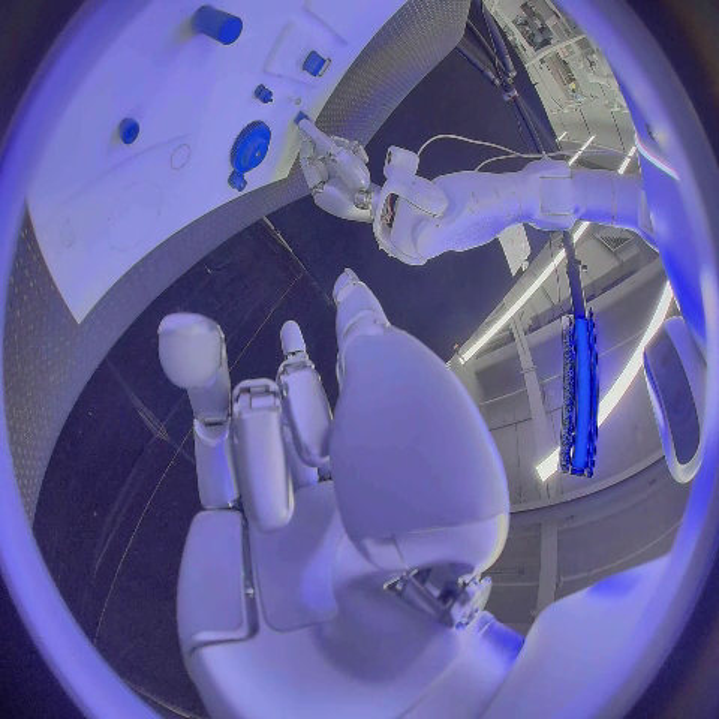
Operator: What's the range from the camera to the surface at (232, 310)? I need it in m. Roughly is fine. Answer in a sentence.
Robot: The distance from the camera to the surface at (232, 310) is 0.75 m.
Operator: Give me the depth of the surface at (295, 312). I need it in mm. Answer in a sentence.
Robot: The estimated depth of the surface at (295, 312) from the camera is 963 mm.
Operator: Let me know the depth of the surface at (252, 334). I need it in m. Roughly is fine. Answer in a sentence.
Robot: The surface at (252, 334) has a depth from the camera of 0.80 m.
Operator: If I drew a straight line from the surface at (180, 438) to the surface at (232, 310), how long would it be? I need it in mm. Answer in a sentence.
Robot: Measured point to point, the surface at (180, 438) and the surface at (232, 310) are 459 mm apart.
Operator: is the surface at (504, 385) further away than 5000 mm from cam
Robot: No.
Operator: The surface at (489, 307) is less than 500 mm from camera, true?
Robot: No.
